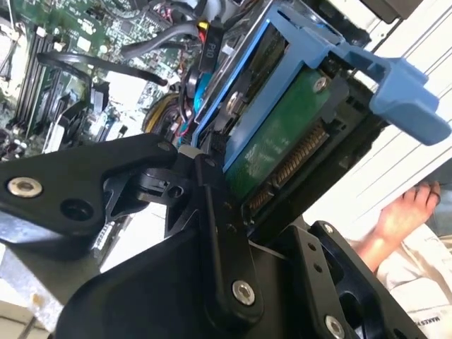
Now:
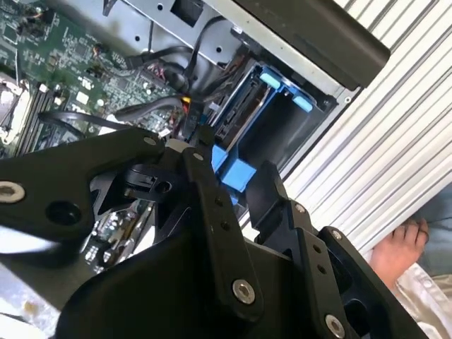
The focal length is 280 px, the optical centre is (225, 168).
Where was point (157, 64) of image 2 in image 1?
[163, 4]
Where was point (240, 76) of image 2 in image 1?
[258, 12]
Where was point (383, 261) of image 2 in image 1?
[391, 223]
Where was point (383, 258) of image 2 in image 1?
[390, 220]
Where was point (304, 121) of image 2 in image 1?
hidden
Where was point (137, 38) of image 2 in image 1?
out of view
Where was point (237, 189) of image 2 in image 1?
hidden
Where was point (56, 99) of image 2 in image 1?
[56, 45]
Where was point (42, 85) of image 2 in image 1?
[40, 29]
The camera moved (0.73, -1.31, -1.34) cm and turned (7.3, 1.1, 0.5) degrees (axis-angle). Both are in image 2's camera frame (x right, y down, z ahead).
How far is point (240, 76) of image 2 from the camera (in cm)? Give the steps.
Match in image 1: (258, 12)
Lens distortion: small
Without the rotation = (258, 12) rotated by (-7.3, -1.1, -0.5) degrees = (250, 56)
Disparity in y = 56 - 76 = -20 px
Pixels from centre = 56 - 168 = -112 px
Depth = (focal length * move down - pixels from centre * move ahead) / disparity = (280 * (-1.31) - (-112) * (-1.34)) / (-20) = (-366.8 - 150.08) / (-20) = -516.88 / (-20) = 25.8 cm
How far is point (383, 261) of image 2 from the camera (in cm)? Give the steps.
Match in image 1: (391, 223)
Lens distortion: small
Without the rotation = (391, 223) rotated by (-7.3, -1.1, -0.5) degrees = (390, 259)
Disparity in x = 390 - 383 = 7 px, too small to triangulate
Depth ≈ 62.0 cm
